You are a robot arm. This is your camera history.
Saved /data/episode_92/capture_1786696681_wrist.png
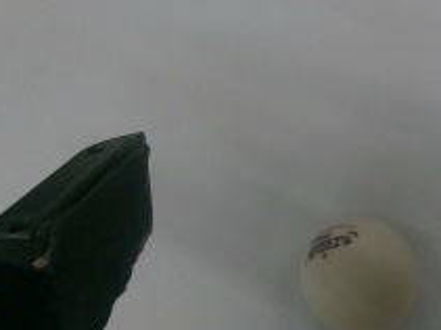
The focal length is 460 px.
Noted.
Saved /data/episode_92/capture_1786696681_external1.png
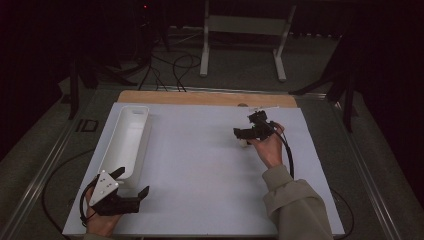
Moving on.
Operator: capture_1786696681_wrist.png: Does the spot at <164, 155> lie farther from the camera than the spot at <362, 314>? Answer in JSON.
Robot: {"result": true}
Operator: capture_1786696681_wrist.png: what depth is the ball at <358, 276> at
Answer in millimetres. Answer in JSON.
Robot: {"result_mm": 142}
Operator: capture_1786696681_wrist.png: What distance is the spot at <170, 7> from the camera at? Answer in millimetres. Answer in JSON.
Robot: {"result_mm": 254}
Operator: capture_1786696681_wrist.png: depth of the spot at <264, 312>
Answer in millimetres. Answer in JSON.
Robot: {"result_mm": 183}
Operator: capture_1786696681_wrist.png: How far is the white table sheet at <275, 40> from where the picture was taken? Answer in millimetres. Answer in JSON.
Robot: {"result_mm": 230}
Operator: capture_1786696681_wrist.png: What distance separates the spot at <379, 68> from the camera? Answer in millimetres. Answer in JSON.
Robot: {"result_mm": 210}
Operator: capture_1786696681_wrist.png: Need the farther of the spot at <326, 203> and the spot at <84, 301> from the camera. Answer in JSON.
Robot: {"result": "spot at <326, 203>"}
